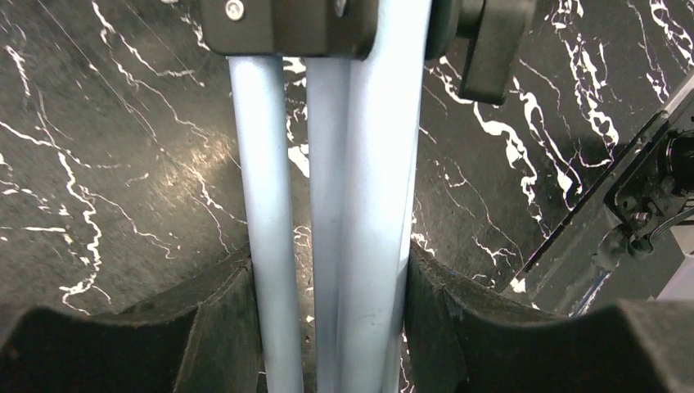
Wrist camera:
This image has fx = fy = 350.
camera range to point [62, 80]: 8in
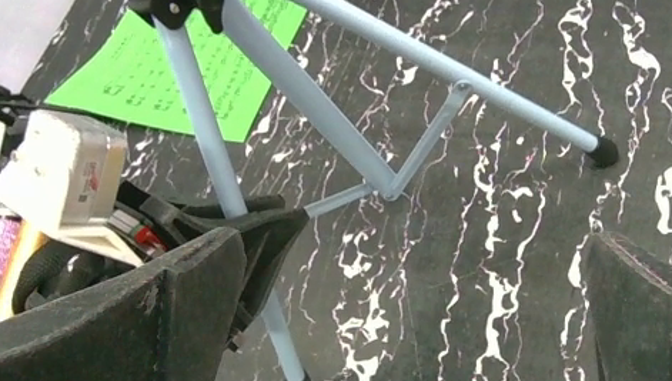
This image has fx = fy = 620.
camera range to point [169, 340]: 5in
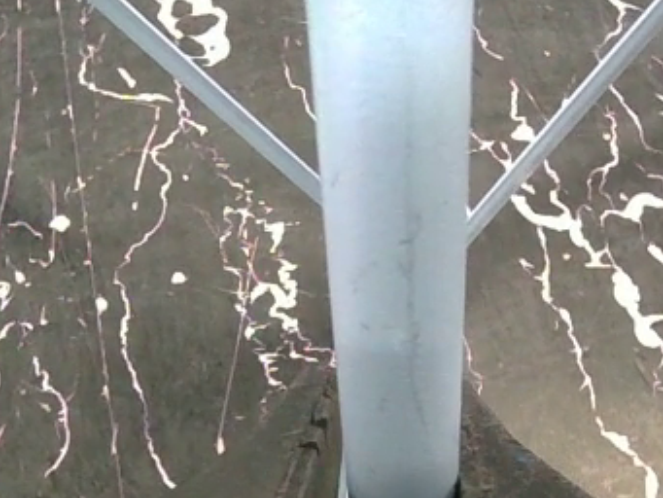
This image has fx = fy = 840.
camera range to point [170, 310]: 11in
